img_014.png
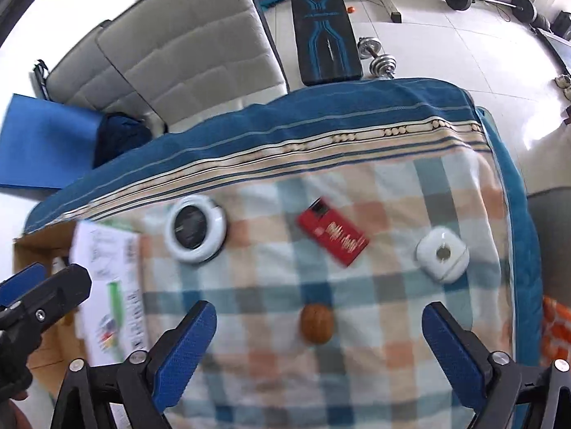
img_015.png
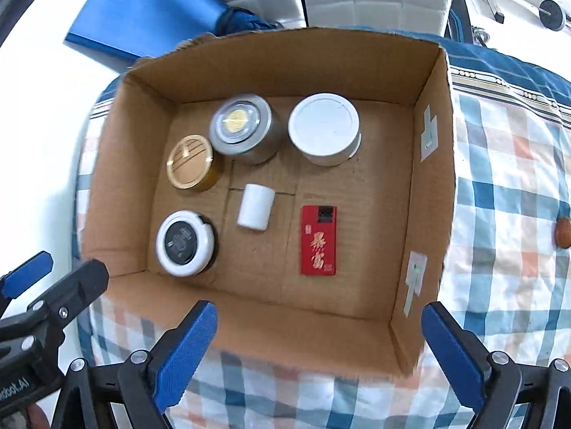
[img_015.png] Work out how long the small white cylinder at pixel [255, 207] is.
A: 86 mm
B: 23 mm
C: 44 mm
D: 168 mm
C
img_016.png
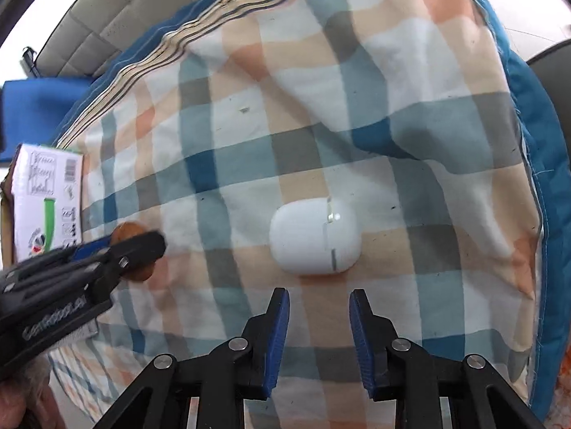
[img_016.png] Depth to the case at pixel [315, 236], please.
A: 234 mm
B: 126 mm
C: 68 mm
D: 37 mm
B
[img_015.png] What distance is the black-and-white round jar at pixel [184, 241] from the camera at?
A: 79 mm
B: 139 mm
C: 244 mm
C
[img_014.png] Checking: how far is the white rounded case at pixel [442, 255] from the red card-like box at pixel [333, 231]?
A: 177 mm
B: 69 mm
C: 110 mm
C
